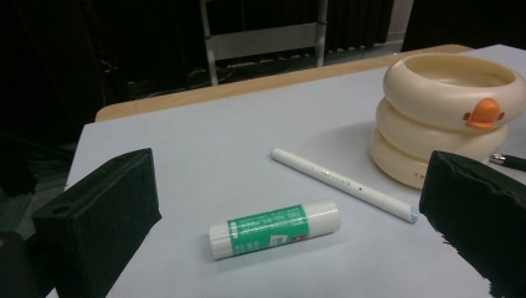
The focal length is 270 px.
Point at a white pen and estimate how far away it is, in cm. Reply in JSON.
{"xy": [398, 207], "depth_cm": 21.8}
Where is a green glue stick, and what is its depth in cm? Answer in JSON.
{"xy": [252, 232], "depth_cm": 19.0}
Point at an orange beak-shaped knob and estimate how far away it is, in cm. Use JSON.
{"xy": [486, 114], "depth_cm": 18.3}
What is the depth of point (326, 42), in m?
2.422
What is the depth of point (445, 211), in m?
0.078
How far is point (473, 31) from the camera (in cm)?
104.5
